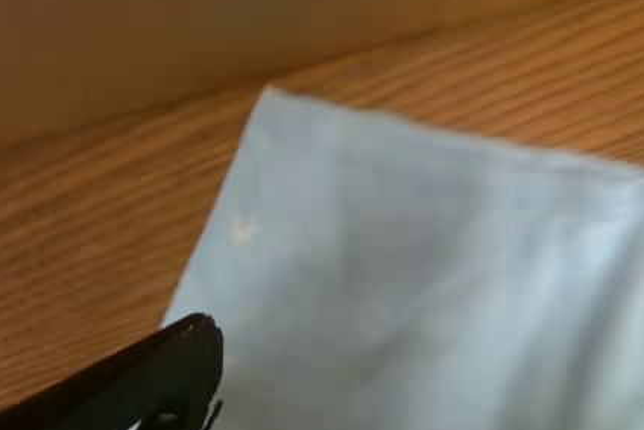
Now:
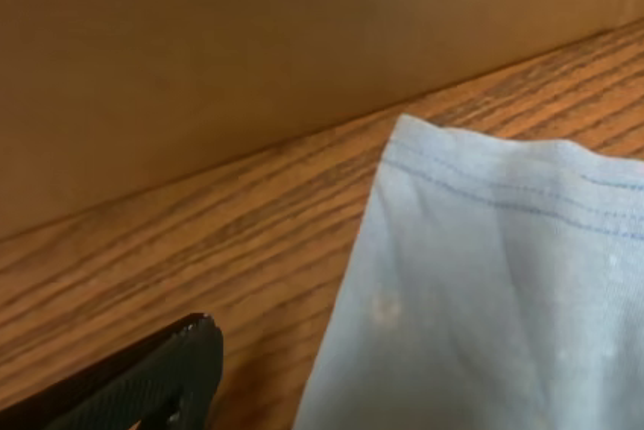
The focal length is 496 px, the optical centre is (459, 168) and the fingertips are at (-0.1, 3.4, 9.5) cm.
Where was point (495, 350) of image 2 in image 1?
[323, 261]
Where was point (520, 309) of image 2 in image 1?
[345, 234]
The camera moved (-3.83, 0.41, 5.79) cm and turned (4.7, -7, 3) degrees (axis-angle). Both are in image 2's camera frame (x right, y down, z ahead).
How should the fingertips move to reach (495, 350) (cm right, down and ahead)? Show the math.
In image 1: (323, 261)
Lens distortion: small
Without the rotation = (323, 261) rotated by (-4.7, 7, -3) degrees = (390, 306)
Parallax in x = 390 − 495 = -105 px
Pixels from centre = 390 − 459 = -69 px
Depth = (focal length × move right − pixels from centre × move ahead) ÷ parallax = (496 × (-3.83) − (-69) × 5.79) ÷ (-105) = (-1899.68 − (-399.51)) ÷ (-105) = -1500.17 ÷ (-105) = 14.3 cm
Right of the camera = (x − centre x) × depth ÷ focal length = (495 − 459) × 14.3 ÷ 496 = 1.0 cm
Down from the camera = (y − centre y) × depth ÷ focal length = (350 − 168) × 14.3 ÷ 496 = 5.2 cm
Offset = (right, down, depth) − fingertips = (1.0, 5.2, 14.3) − (-0.1, 3.4, 9.5) = (1.1, 1.8, 4.8) cm
If I closed now, would that point be between the fingertips? no
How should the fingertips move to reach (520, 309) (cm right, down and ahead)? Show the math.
In image 1: (345, 234)
Lens distortion: small
Without the rotation = (345, 234) rotated by (-4.7, 7, -3) degrees = (411, 279)
Parallax in x = 411 − 520 = -109 px
Pixels from centre = 411 − 459 = -48 px
Depth = (focal length × move right − pixels from centre × move ahead) ÷ parallax = (496 × (-3.83) − (-48) × 5.79) ÷ (-109) = (-1899.68 − (-277.92)) ÷ (-109) = -1621.76 ÷ (-109) = 14.9 cm
Right of the camera = (x − centre x) × depth ÷ focal length = (520 − 459) × 14.9 ÷ 496 = 1.8 cm
Down from the camera = (y − centre y) × depth ÷ focal length = (309 − 168) × 14.9 ÷ 496 = 4.2 cm
Offset = (right, down, depth) − fingertips = (1.8, 4.2, 14.9) − (-0.1, 3.4, 9.5) = (1.9, 0.8, 5.4) cm
If I closed now, would that point be between the fingertips? no
